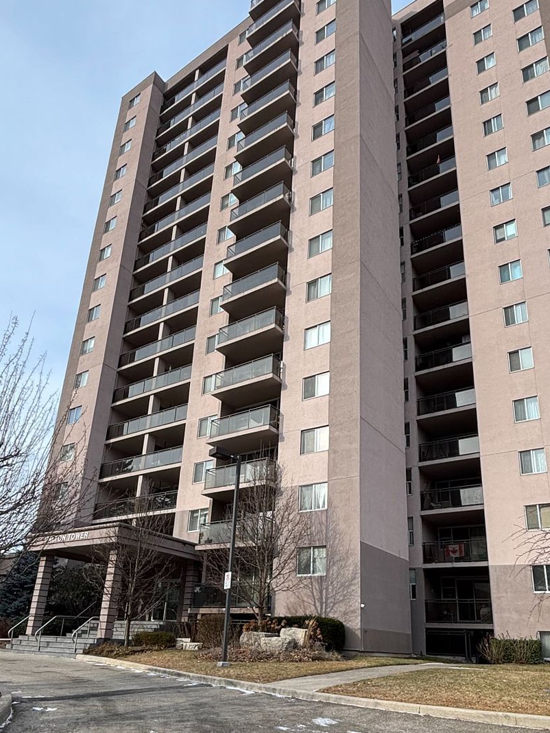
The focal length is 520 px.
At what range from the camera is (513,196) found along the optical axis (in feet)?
107

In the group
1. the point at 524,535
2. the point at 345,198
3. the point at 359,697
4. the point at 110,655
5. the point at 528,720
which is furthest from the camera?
the point at 345,198

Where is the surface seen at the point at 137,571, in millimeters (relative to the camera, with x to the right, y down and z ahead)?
(-6489, 9723, 23166)

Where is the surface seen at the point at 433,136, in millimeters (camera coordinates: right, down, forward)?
(11672, -16092, 42379)

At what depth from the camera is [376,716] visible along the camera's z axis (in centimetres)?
831

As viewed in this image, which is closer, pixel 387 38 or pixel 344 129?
pixel 344 129

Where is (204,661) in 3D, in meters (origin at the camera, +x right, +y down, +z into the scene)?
(-2.50, 10.38, 16.64)

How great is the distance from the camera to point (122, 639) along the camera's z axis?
2300 centimetres

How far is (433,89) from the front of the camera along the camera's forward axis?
4279 cm

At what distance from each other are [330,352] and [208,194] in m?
22.1

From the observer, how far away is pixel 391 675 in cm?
1378

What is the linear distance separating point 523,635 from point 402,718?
57.0 ft

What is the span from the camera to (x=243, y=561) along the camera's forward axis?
22791 millimetres

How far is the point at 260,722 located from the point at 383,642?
53.9 ft

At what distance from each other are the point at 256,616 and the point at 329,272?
1871cm

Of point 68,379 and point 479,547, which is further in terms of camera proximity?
point 68,379

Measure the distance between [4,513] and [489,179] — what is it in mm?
33466

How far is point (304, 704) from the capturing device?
9578mm

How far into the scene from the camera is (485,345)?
29.7m

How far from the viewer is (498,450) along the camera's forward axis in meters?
26.7

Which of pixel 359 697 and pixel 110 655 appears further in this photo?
pixel 110 655

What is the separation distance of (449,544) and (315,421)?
34.4ft

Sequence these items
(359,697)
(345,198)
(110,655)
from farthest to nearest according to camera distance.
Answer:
1. (345,198)
2. (110,655)
3. (359,697)
